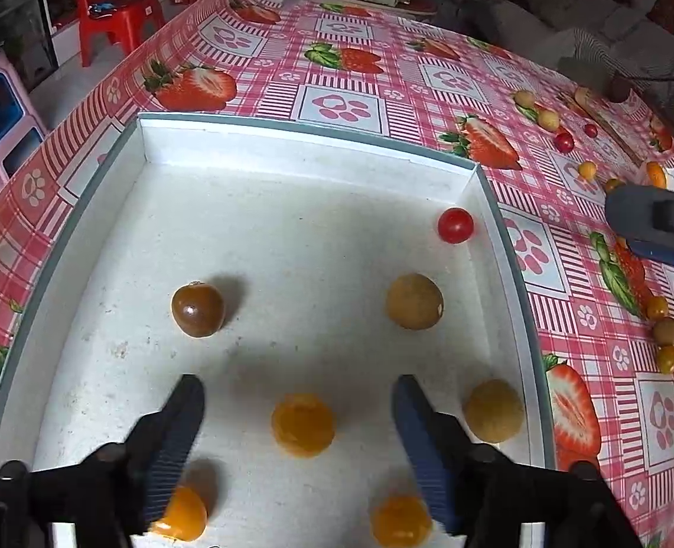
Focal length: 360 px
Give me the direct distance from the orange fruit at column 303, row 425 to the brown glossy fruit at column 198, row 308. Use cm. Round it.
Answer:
About 6 centimeters, straight-line.
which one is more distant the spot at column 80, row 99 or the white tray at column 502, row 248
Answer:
It would be the spot at column 80, row 99.
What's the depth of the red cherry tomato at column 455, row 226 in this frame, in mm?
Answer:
It's 199 millimeters away.
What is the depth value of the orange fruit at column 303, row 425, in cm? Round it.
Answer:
That's 12 centimeters.
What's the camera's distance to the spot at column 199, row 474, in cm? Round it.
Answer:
It's roughly 11 centimeters from the lens.
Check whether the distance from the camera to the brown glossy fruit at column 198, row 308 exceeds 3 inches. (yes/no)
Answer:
yes
